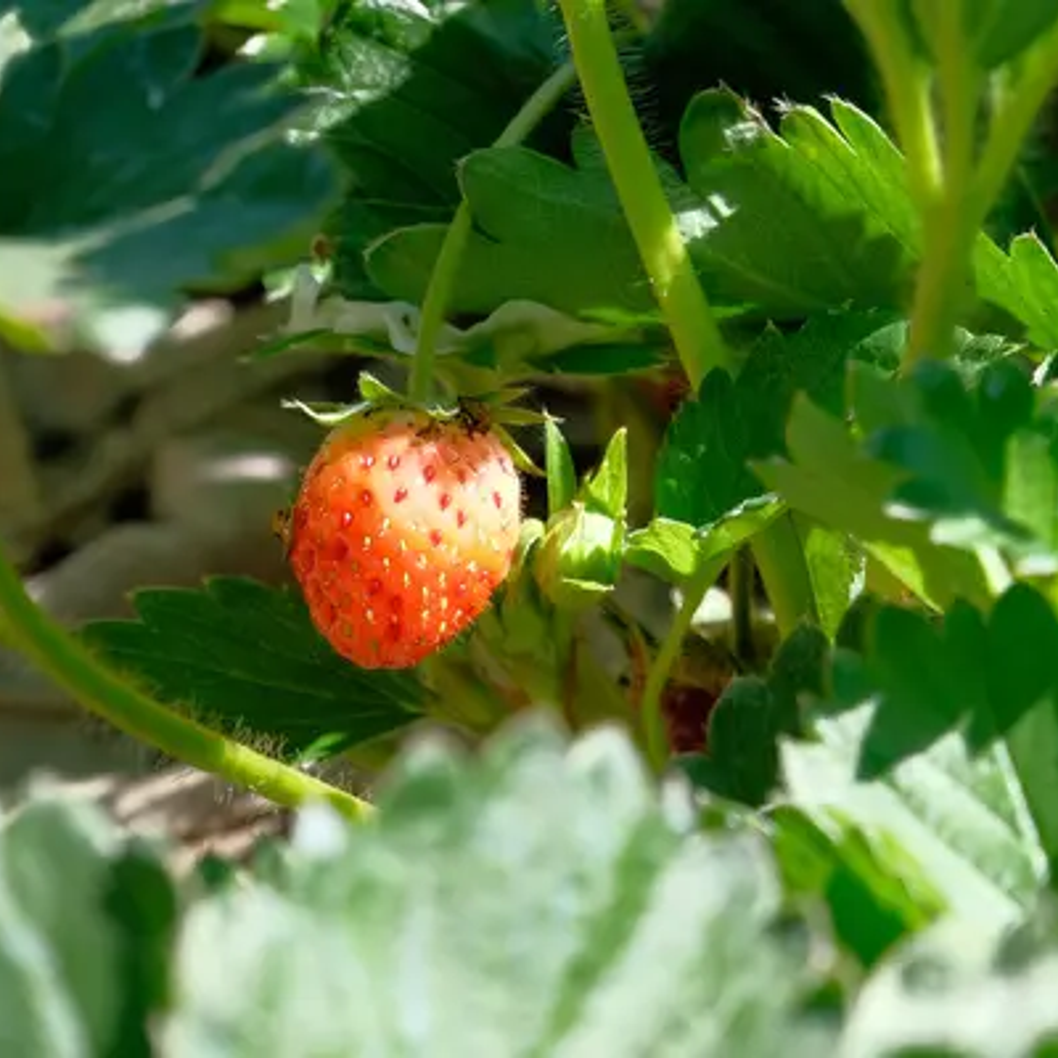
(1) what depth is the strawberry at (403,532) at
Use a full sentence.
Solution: The depth at the strawberry at (403,532) is 0.344 m.
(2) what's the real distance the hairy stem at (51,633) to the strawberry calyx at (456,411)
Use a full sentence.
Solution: The distance from the hairy stem at (51,633) to the strawberry calyx at (456,411) is 0.070 m.
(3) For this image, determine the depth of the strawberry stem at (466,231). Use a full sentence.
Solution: The estimated depth of the strawberry stem at (466,231) from the camera is 0.342 m.
